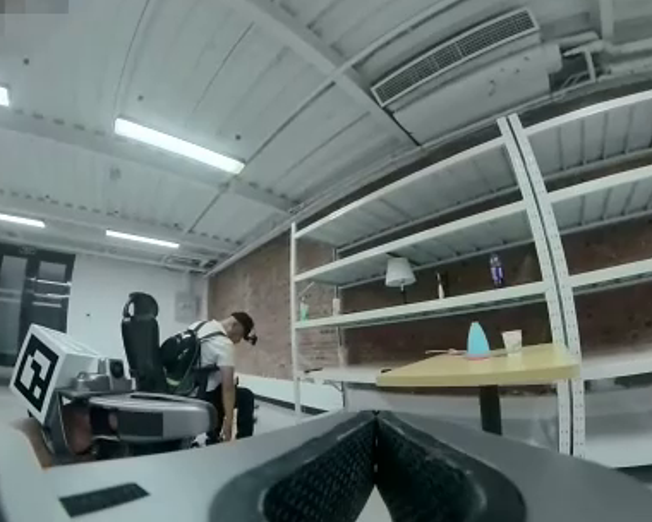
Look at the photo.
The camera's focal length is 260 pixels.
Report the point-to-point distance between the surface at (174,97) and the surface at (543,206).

Approximately 2.80 metres

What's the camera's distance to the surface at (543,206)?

Approximately 0.95 metres

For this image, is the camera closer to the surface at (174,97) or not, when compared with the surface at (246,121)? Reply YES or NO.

YES

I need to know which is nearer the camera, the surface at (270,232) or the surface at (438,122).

The surface at (438,122)

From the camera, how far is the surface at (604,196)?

Approximately 0.84 metres

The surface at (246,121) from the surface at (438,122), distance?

Approximately 1.73 metres

